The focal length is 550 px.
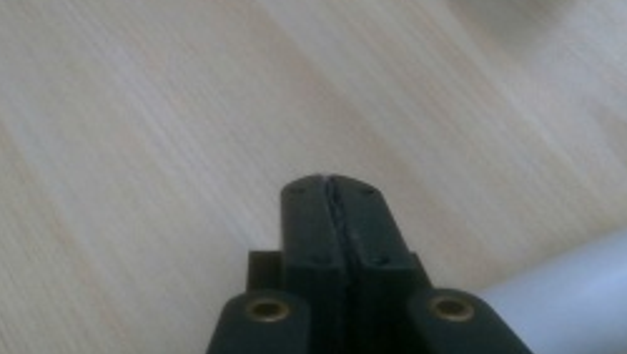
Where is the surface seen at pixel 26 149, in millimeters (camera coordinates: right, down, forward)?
(-72, -7, 132)

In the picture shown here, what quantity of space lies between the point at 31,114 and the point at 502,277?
0.422 ft

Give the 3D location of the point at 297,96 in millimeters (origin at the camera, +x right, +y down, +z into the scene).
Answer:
(-5, -23, 155)

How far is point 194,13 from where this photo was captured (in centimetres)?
16.1

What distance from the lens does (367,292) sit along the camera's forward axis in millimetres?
77

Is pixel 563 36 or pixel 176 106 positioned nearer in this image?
pixel 176 106

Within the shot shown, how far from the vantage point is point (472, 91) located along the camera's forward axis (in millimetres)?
169

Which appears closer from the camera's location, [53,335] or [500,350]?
[500,350]

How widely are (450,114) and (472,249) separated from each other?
0.042 m

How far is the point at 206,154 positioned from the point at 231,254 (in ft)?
0.092

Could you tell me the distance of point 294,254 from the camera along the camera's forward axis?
8.0 centimetres

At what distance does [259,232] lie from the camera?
135 mm

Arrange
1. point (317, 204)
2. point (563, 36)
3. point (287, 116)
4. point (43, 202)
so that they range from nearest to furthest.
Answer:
point (317, 204)
point (43, 202)
point (287, 116)
point (563, 36)

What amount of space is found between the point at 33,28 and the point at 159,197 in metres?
0.063

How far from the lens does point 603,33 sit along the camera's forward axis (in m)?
0.192

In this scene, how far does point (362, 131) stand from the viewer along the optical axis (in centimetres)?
15.4

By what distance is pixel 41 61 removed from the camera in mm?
144

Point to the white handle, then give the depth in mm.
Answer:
(623,284), 135 mm
